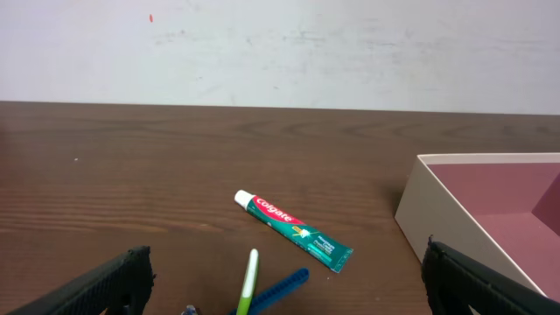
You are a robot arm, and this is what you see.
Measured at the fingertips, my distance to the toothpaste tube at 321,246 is 20.6 cm.
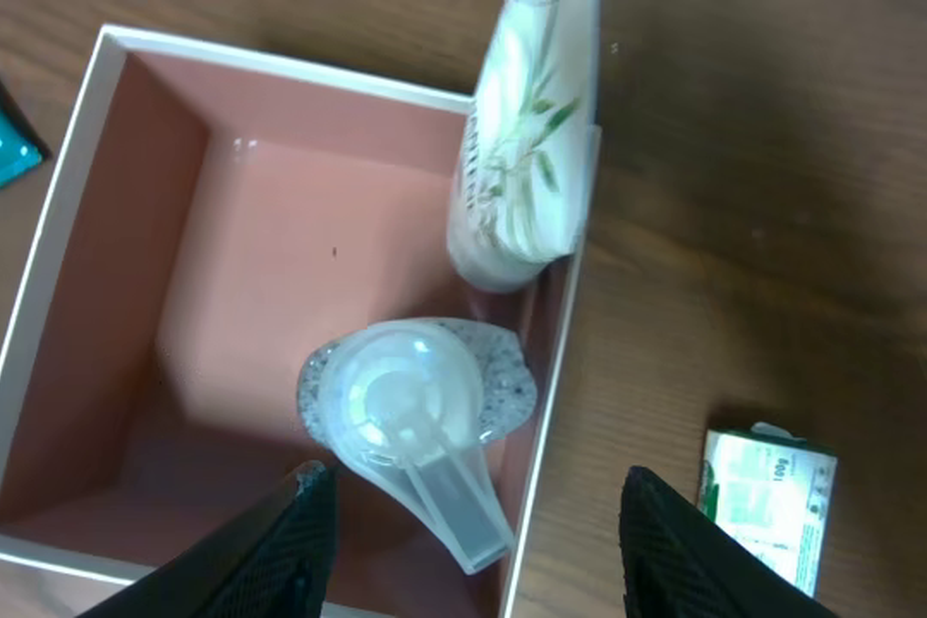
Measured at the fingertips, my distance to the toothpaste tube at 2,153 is 32.0 cm.
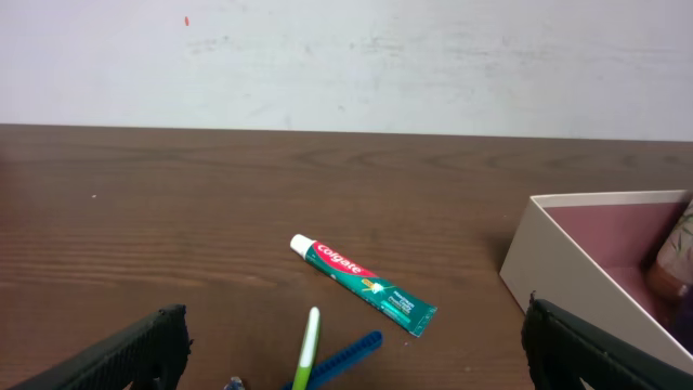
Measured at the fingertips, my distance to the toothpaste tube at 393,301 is 20.4 cm.
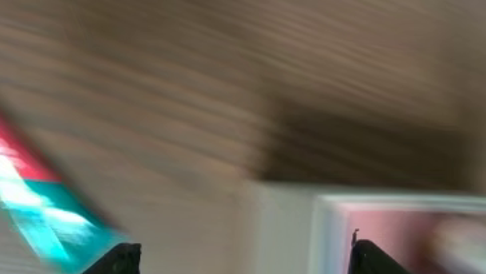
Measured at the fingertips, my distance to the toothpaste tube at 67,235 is 15.9 cm.
